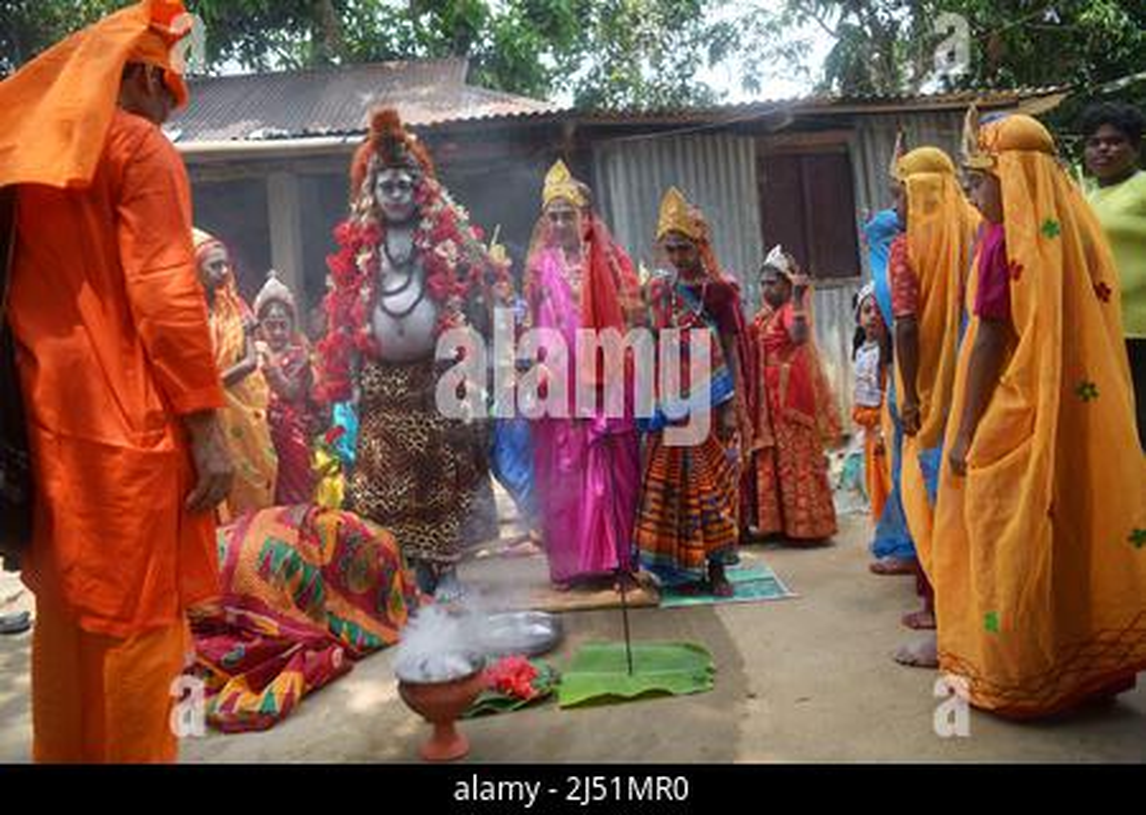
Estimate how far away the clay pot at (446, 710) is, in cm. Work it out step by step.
Edges: (441, 681), (441, 762)
Actual size ≈ 26.5 cm
Apparent size = 762 − 681 = 81 px
Focal length ≈ 910 px
Distance = focal length × actual size / apparent size = 910 × 26.5 / 81 = 297.7 cm
